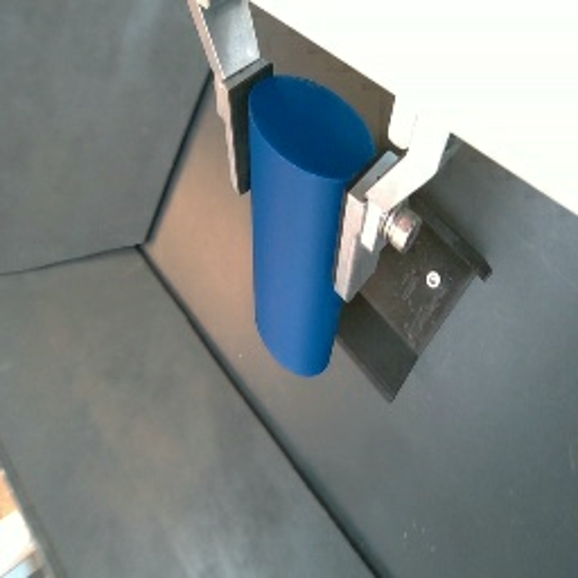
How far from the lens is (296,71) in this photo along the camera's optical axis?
323 mm

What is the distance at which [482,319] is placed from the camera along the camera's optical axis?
273 millimetres

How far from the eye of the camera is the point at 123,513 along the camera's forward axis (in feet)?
1.09

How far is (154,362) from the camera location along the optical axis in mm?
384

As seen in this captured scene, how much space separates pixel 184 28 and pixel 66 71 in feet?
0.39

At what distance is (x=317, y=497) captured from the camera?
356 mm

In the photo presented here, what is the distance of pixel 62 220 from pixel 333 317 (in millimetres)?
370

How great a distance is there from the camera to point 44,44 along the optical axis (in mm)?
330

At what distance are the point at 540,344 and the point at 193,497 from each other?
31.3 centimetres

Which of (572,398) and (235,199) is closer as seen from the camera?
(572,398)

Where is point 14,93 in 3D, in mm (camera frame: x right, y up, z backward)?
(-263, 144, -343)

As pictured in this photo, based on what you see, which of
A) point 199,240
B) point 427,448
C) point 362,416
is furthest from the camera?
point 199,240

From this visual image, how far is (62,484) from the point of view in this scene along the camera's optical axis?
33.9 centimetres

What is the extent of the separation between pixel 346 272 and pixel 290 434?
0.871 feet

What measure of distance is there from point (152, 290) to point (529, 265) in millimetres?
371

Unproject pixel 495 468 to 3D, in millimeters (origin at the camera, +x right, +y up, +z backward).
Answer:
(170, -108, -278)

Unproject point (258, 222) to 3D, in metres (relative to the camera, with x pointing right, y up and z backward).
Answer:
(-0.010, 0.020, -0.140)

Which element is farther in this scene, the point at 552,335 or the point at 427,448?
the point at 427,448

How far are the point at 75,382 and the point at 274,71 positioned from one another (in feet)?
1.04

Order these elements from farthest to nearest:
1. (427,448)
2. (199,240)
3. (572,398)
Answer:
(199,240), (427,448), (572,398)

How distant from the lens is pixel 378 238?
0.11 meters

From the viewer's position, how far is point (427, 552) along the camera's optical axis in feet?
1.01

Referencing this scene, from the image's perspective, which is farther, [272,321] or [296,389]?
[296,389]
